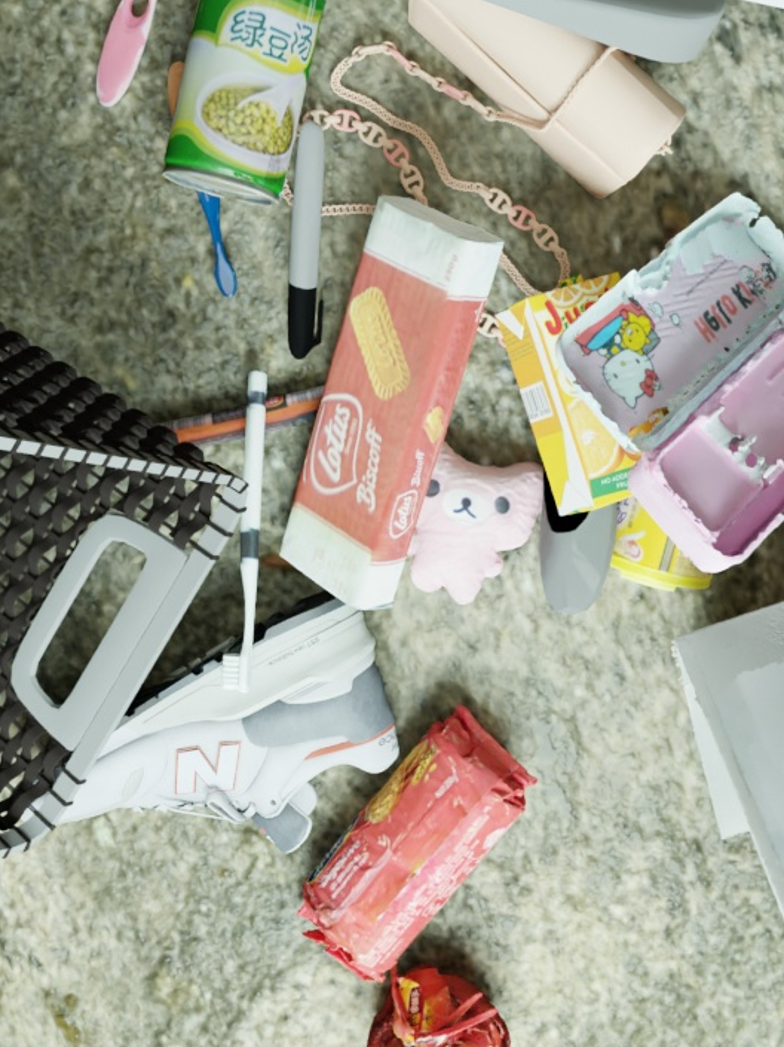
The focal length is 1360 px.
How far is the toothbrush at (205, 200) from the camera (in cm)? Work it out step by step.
Edges: (171, 65), (233, 296)
Physical size across the view: about 13.9 cm
Size in the image = sqrt((233 - 171)^2 + (296 - 65)^2) = 239 px
Depth = focal length * physical size / size in the image = 1360 * 13.9 / 239 = 79.1 cm
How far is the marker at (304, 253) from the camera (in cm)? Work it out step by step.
Edges: (307, 119), (303, 357)
Physical size across the view: about 13.6 cm
Size in the image = sqrt((307 - 303)^2 + (357 - 119)^2) = 238 px
Depth = focal length * physical size / size in the image = 1360 * 13.6 / 238 = 77.7 cm
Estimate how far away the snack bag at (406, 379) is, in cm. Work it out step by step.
Edges: (440, 212), (323, 590)
Physical size across the view: about 22.1 cm
Size in the image = sqrt((440 - 323)^2 + (590 - 212)^2) = 396 px
Depth = focal length * physical size / size in the image = 1360 * 22.1 / 396 = 75.9 cm
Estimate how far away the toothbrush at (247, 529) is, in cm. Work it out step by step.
Edges: (262, 371), (237, 689)
Physical size across the view: about 18.3 cm
Size in the image = sqrt((262 - 237)^2 + (689 - 371)^2) = 319 px
Depth = focal length * physical size / size in the image = 1360 * 18.3 / 319 = 78.0 cm
